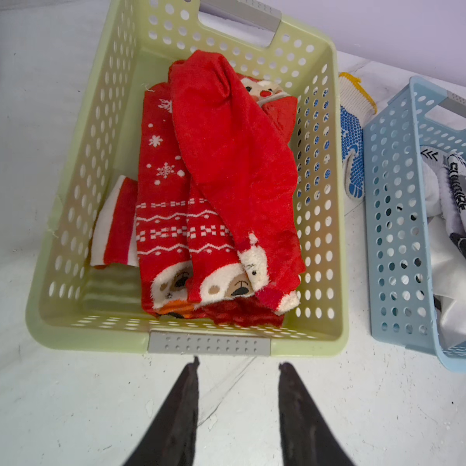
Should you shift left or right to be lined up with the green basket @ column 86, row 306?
left
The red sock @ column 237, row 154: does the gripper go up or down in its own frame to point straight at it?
up
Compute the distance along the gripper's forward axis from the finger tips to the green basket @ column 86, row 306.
around 10.3 centimetres
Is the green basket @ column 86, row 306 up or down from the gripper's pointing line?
down
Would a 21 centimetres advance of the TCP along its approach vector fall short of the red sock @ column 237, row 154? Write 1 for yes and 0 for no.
0
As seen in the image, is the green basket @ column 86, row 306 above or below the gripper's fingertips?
above
